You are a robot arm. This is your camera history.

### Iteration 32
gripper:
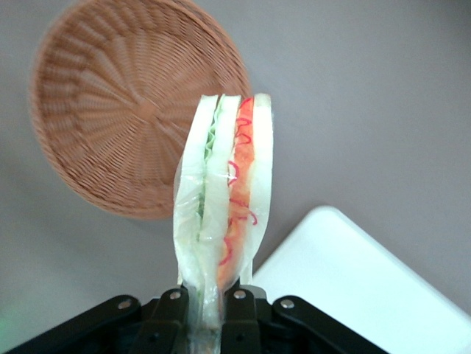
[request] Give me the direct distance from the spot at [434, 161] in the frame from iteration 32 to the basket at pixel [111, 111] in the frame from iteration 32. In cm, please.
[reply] 48.2 cm

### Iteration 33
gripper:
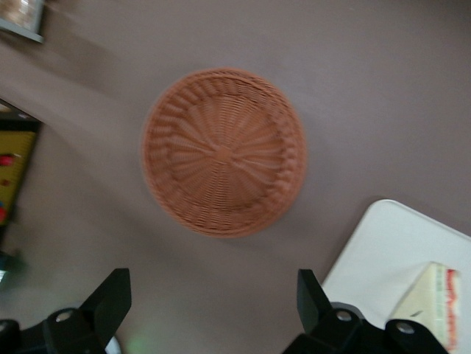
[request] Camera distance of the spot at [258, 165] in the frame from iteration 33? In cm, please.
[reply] 52.6 cm
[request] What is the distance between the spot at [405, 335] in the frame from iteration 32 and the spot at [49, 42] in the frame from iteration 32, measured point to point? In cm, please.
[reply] 68.3 cm
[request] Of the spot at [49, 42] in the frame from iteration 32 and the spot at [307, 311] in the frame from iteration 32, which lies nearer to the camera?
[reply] The spot at [307, 311] in the frame from iteration 32
